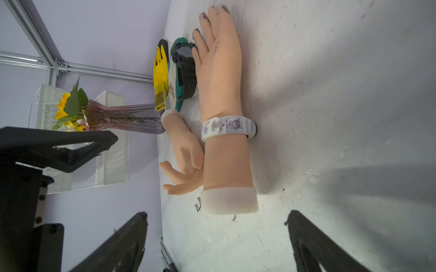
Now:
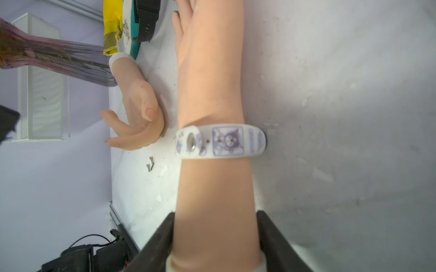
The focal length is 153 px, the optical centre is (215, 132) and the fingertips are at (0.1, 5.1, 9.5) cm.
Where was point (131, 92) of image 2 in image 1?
[180, 143]
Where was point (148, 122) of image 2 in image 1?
[196, 169]
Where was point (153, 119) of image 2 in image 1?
[201, 167]
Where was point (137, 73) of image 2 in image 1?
[183, 125]
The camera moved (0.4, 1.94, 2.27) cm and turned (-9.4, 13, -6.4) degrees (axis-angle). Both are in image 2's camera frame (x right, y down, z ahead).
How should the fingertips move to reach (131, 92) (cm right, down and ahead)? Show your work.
In image 1: (180, 143)
Lens distortion: small, but non-square pixels can throw off triangulation
Depth: about 22.2 cm
Right of the camera: about -12.1 cm
Down from the camera: about -5.4 cm
From the fingertips = (right, down, depth) - fingertips = (-12.1, -5.4, 22.2) - (0.1, 5.1, 9.5) = (-12.2, -10.5, 12.7) cm
Would the fingertips close on that exact spot? no
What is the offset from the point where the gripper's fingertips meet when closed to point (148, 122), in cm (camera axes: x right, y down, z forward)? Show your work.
In image 1: (196, 169)
Lens distortion: small, but non-square pixels can throw off triangulation
Depth: about 20.2 cm
Right of the camera = (x - centre x) * depth / focal length = (148 - 215) * 20.2 / 153 = -8.8 cm
Down from the camera = (y - centre y) * depth / focal length = (122 - 132) * 20.2 / 153 = -1.3 cm
From the fingertips = (right, down, depth) - fingertips = (-8.8, -1.3, 20.2) - (0.1, 5.1, 9.5) = (-8.9, -6.4, 10.7) cm
Would the fingertips close on that exact spot? no
